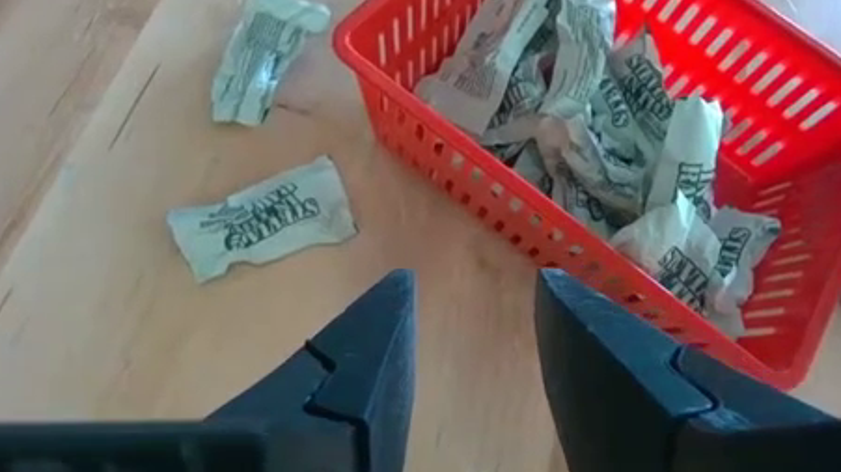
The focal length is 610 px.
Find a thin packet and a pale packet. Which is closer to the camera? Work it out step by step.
Thin packet: at (282, 17), depth ≈ 21.7 cm
Pale packet: at (282, 217), depth ≈ 19.3 cm
Depths: 19.3 < 21.7
Closer to the camera: pale packet
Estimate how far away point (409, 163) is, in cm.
20.9
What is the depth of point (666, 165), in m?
0.165
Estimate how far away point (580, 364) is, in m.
0.086
